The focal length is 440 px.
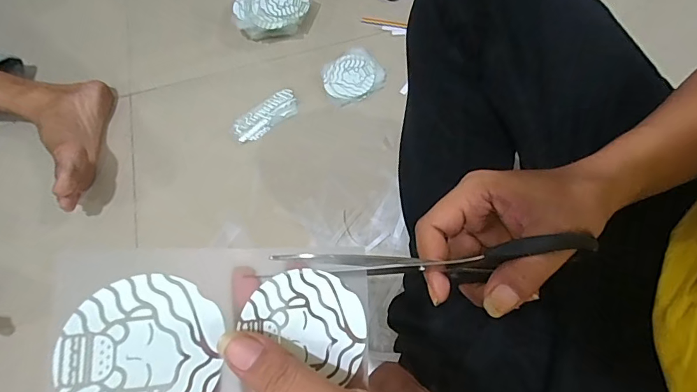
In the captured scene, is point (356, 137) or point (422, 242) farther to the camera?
point (356, 137)

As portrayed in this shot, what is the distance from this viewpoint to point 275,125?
0.679 meters

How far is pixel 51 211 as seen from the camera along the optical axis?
65.8cm

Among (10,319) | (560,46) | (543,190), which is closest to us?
(543,190)

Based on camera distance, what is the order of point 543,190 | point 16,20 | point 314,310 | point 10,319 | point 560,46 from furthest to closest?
point 16,20 → point 10,319 → point 560,46 → point 543,190 → point 314,310

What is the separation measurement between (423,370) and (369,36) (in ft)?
1.726

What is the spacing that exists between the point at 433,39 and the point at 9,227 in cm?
64.0

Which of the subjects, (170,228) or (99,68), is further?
(99,68)

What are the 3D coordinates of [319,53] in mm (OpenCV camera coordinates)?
(-47, -234, 724)

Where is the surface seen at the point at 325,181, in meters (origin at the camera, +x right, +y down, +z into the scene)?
(-0.032, -0.022, 0.646)

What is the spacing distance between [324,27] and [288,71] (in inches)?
4.17

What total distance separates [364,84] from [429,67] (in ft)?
0.911

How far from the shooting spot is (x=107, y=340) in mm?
198

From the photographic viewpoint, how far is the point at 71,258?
63.8cm

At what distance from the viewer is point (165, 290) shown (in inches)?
8.27

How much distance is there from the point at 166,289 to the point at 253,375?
0.057 metres

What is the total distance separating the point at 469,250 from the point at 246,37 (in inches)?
23.08

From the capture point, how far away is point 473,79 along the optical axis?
39.8 centimetres

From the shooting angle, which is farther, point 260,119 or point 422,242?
point 260,119

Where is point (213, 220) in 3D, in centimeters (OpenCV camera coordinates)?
(-19.1, 3.5, 63.3)

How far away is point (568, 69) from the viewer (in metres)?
0.379

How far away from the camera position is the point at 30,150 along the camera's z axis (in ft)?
2.262

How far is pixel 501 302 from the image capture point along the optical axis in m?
0.243
